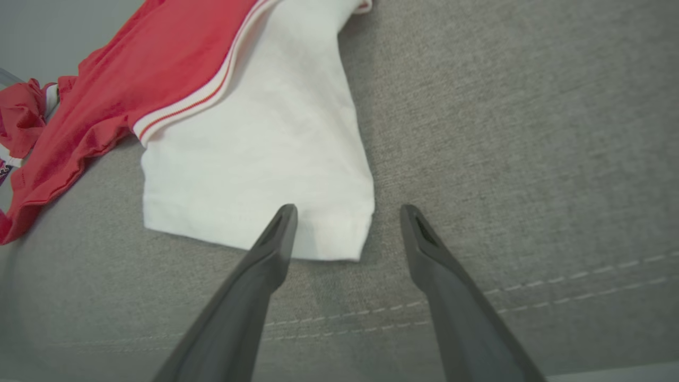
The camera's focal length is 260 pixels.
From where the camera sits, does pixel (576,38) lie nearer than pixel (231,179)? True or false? true
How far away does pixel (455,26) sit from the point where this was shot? Somewhere near 98 millimeters.
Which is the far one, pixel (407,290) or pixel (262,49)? I think pixel (262,49).
